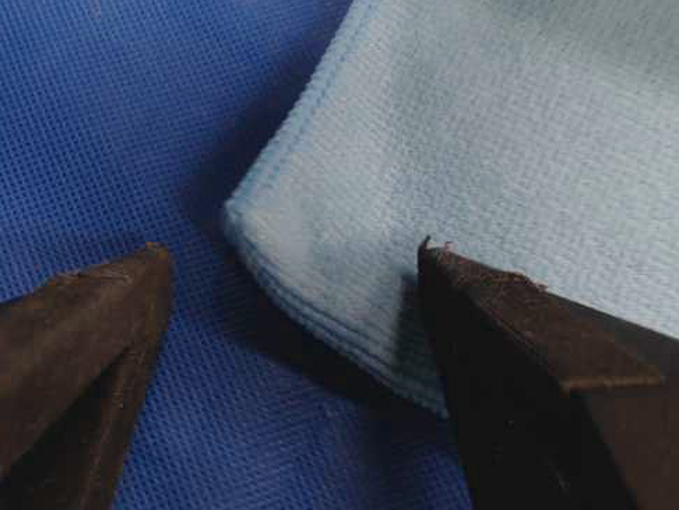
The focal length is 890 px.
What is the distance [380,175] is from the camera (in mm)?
172

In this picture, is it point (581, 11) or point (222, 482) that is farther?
point (581, 11)

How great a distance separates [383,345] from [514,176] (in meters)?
0.043

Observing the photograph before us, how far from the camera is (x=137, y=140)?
17.4 centimetres

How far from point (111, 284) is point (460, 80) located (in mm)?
85

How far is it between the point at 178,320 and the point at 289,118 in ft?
0.142

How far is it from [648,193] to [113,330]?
10.4 cm

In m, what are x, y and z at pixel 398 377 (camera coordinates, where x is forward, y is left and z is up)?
(0.155, -0.010, -0.021)

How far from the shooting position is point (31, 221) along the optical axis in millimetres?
168

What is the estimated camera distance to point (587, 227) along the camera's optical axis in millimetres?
170

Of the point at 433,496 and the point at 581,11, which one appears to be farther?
the point at 581,11

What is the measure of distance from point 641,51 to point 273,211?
0.084 meters

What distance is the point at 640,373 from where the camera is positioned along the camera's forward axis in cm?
9.7

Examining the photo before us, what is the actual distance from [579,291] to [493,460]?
47mm

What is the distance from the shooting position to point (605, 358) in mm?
102

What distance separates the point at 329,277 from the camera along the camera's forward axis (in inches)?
6.32

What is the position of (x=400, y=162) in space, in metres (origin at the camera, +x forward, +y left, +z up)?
(0.173, -0.012, 0.018)

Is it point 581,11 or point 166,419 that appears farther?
point 581,11

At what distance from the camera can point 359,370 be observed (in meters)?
0.160

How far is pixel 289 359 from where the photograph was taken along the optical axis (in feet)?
0.527

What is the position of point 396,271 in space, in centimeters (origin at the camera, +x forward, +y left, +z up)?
(16.5, -1.0, -0.3)
